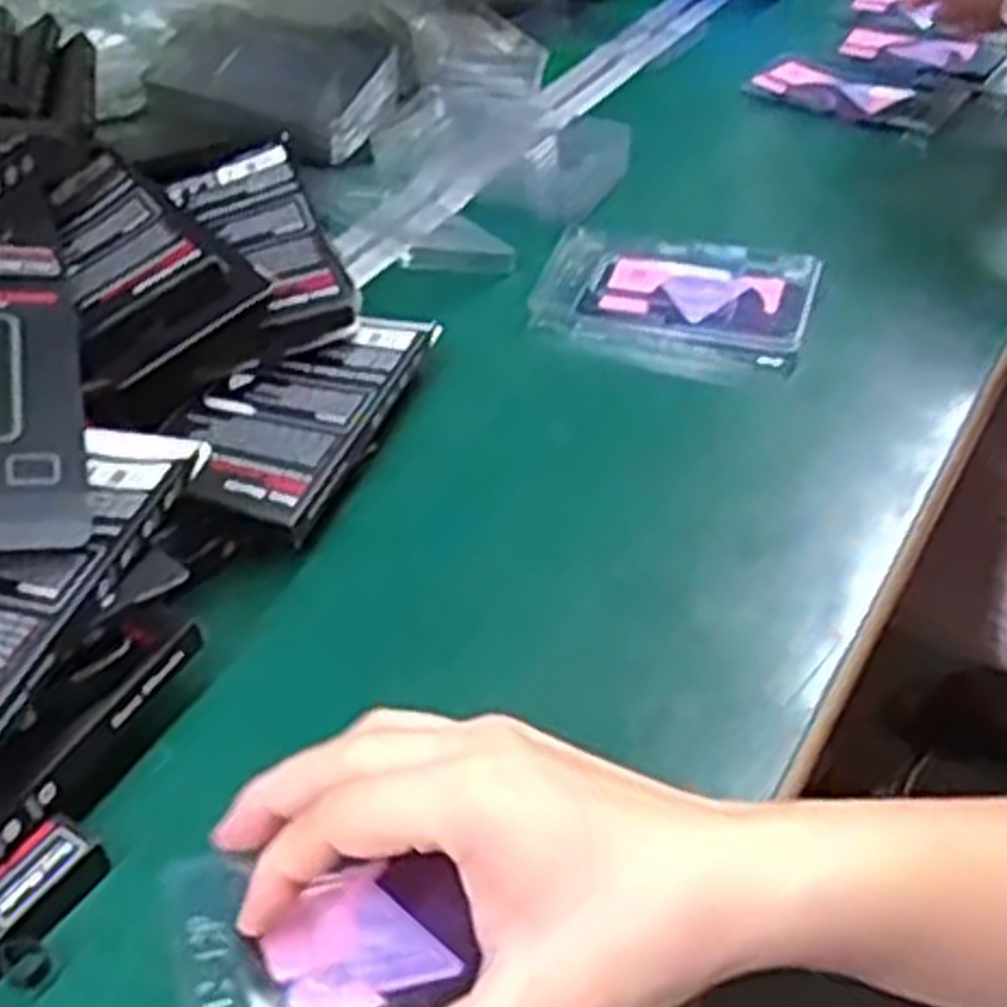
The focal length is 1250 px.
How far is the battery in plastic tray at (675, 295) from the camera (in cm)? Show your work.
Opposite edges: (533, 289), (807, 323)
Real size ≈ 13.1 cm
Apparent size = √((807 − 533)² + (323 − 289)²) = 276 px
Depth = focal length × real size ÷ apparent size = 1250 × 13.1 ÷ 276 = 59.3 cm
